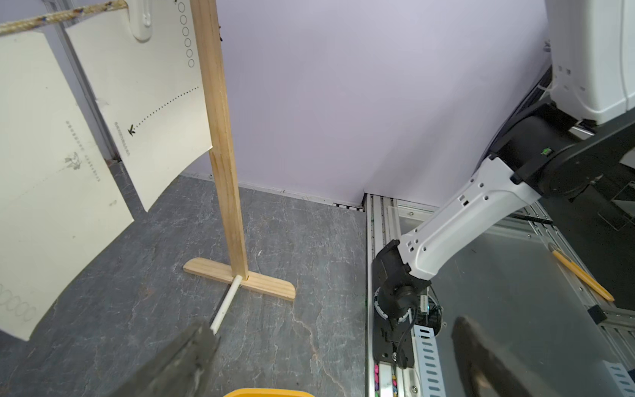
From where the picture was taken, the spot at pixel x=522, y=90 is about 516 mm away.
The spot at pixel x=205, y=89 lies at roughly 255 mm from the camera.
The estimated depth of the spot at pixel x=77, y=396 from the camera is 373 mm.
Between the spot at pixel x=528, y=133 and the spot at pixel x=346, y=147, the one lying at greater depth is the spot at pixel x=346, y=147.
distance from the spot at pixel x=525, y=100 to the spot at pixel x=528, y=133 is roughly 345 mm
